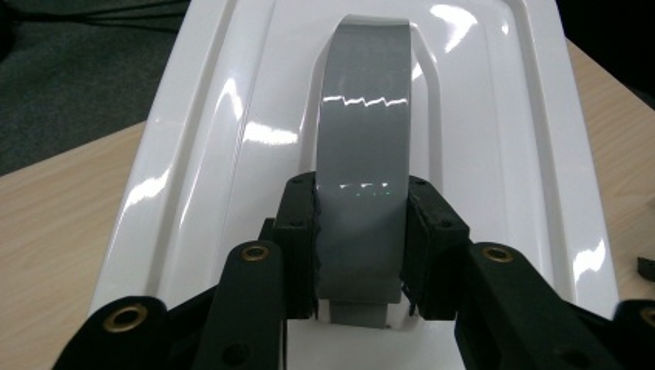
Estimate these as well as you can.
I'd like the distance from the camera to the spot at (428, 205).
A: 3.4 inches
B: 6.4 inches
C: 1.9 inches
D: 1.0 inches
A
Tell me the distance from the viewpoint to the spot at (620, 275).
A: 13.1 inches
B: 21.0 inches
A
how far the spot at (229, 324) from the spot at (428, 205)
A: 2.3 inches
B: 3.2 inches
A
What's the as-the-crow-flies distance from the spot at (264, 275) to the spot at (615, 168)?
A: 18.9 inches
B: 12.0 inches
A
If I'm looking through this camera, how far away is the spot at (264, 275)?
A: 2.6 inches
B: 3.7 inches
A
the camera and the spot at (615, 168) less than 8 inches apart?
A: No
B: Yes
A
